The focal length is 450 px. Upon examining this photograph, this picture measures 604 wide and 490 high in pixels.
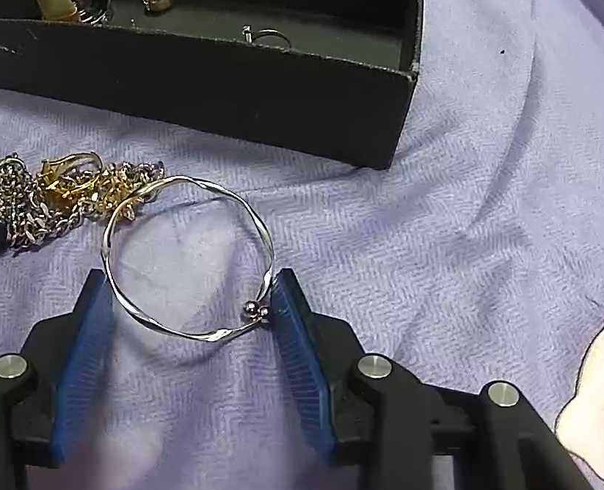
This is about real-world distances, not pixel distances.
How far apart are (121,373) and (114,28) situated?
11.1cm

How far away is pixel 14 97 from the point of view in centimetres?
16.9

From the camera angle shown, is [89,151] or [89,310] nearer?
[89,310]

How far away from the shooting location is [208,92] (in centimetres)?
14.6

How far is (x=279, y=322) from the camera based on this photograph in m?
0.116

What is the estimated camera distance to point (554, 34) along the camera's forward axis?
8.18 inches

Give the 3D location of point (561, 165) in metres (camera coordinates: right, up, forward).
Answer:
(0.106, 0.025, 0.158)

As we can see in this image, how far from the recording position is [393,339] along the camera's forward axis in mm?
128

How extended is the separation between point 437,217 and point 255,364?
74 mm

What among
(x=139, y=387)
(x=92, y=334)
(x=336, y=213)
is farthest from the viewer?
(x=336, y=213)

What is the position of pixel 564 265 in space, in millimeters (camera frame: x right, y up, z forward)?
(94, -11, 141)

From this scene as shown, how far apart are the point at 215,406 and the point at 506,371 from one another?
84 millimetres

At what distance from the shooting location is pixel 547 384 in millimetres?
122

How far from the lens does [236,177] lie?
155 mm

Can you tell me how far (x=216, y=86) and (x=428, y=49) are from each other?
0.350ft

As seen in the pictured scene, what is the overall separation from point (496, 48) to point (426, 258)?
0.399 ft

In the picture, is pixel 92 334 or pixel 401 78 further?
pixel 401 78

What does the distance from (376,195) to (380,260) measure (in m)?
0.025

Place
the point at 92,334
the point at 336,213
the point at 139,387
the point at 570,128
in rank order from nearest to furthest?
the point at 92,334, the point at 139,387, the point at 336,213, the point at 570,128

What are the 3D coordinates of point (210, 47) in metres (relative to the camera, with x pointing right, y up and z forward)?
(-0.027, 0.061, 0.127)

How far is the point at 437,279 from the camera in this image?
0.137 m

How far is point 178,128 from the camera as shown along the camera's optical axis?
0.164 meters

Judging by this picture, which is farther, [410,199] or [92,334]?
[410,199]
